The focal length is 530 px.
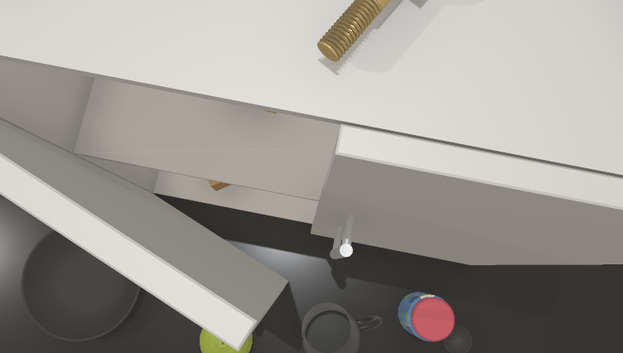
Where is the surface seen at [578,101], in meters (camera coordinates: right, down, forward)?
(0.119, -0.033, 0.235)

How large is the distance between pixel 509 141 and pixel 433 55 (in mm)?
50

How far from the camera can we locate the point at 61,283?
78.0cm

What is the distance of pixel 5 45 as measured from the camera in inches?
9.21

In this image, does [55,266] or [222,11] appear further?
[55,266]

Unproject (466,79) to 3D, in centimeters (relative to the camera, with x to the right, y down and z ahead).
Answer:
(6.9, -4.3, 23.6)

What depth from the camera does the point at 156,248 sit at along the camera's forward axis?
24.3cm

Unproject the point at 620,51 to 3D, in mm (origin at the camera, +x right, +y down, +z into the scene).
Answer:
(140, -56, 239)

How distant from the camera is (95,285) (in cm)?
78.1

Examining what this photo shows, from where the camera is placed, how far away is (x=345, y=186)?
0.309 metres

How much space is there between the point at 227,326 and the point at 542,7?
0.651 feet

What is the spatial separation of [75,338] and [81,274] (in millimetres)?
93

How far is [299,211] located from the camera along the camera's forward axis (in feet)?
2.634

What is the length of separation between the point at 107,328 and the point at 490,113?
0.672 meters

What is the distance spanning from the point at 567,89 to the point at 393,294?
1.955 ft

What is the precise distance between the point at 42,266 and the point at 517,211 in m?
0.706

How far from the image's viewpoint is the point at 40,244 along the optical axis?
0.758 metres

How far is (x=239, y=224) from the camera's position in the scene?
0.804 meters

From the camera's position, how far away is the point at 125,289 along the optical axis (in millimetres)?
775
